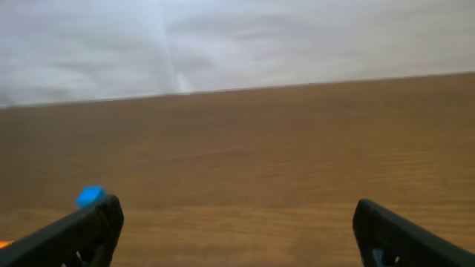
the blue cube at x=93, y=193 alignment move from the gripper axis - 20.5 centimetres left, then 15.8 centimetres down
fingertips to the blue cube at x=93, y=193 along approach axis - 18.3 centimetres
